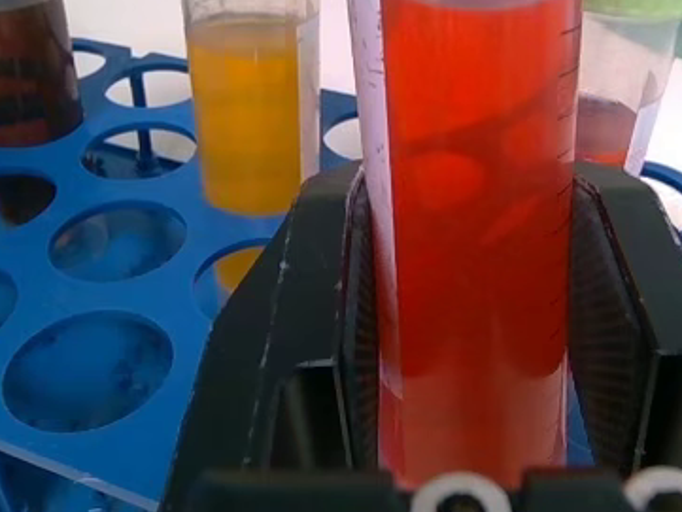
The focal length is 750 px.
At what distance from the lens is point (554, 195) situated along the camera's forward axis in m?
0.083

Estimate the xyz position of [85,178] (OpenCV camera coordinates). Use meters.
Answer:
(-0.063, -0.020, 0.190)

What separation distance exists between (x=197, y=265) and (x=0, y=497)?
0.182 ft

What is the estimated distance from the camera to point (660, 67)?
0.129 meters

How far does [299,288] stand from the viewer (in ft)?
0.239

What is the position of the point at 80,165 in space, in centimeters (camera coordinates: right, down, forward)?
(-6.6, -2.3, 19.5)

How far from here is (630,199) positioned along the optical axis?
82mm

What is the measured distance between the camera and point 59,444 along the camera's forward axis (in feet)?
0.419

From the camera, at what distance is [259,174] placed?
0.168 meters

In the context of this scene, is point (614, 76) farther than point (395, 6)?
Yes

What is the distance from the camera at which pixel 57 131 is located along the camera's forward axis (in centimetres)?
20.4

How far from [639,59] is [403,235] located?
0.067m

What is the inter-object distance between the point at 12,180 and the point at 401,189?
145mm

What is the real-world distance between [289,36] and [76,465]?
0.283 ft

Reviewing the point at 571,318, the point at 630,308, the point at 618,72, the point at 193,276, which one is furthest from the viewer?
the point at 193,276

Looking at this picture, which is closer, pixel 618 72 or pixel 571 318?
pixel 571 318

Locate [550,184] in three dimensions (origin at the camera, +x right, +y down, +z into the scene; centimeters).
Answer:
(2.3, -0.8, 8.2)

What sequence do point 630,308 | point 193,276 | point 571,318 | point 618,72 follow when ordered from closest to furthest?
1. point 630,308
2. point 571,318
3. point 618,72
4. point 193,276

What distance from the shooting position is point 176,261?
0.163m

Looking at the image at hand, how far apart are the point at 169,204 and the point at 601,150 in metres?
0.098

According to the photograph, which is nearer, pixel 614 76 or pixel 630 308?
pixel 630 308

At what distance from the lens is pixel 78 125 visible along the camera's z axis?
210 mm

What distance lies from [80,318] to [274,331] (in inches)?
3.75
